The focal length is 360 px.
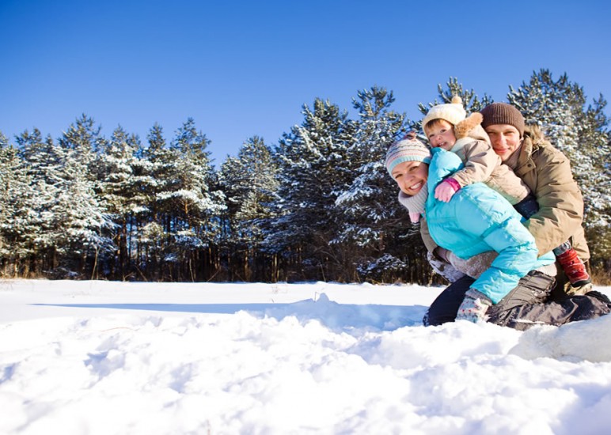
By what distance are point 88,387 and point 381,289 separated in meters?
5.06

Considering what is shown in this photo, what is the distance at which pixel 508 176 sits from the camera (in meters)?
2.34

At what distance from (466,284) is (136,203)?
22331 mm

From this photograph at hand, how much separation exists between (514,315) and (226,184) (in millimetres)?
23512

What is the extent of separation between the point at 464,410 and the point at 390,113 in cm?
1581

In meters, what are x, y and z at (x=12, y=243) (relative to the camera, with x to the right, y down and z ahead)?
(-16.04, 1.45, 19.44)

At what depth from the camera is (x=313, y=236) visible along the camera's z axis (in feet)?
56.0

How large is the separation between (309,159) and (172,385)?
1547 cm

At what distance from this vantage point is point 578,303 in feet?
6.98

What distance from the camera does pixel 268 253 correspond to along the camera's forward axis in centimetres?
2114

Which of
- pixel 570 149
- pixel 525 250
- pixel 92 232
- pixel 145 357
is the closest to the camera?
pixel 145 357

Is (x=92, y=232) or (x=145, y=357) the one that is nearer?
(x=145, y=357)

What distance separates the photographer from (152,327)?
2141 millimetres

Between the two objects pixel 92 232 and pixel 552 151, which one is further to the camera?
pixel 92 232

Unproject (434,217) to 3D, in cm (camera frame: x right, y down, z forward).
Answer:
(84, 0, 231)

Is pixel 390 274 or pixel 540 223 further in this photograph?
pixel 390 274

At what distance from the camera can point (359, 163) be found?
1580cm

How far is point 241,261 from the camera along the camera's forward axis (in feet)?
77.0

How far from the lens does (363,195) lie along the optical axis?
14.0 metres

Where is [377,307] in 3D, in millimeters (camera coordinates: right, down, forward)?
(603, 748, 2959)

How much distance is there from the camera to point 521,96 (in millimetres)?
14039

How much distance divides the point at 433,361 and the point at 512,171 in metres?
1.76

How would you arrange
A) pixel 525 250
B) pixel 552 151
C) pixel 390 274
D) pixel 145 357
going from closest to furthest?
pixel 145 357
pixel 525 250
pixel 552 151
pixel 390 274
